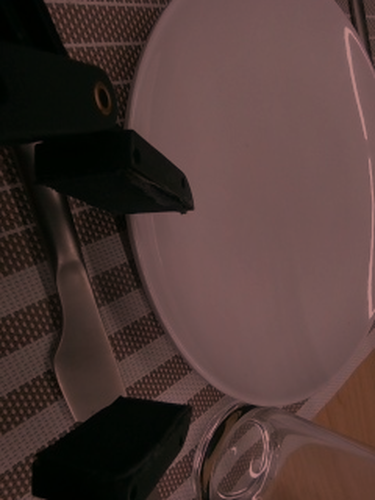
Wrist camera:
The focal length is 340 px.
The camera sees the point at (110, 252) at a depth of 140 millimetres.
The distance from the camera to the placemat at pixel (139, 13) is 153 millimetres.
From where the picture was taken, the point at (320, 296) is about 231 millimetres away.
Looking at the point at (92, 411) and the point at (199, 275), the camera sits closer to the point at (92, 411).
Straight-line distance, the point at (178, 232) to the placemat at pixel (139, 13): 95 millimetres.
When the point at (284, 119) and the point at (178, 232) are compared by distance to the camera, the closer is the point at (178, 232).
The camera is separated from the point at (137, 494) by 67 millimetres.
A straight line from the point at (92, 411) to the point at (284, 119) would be 189 millimetres long.
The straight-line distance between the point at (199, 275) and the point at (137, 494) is 112 millimetres.
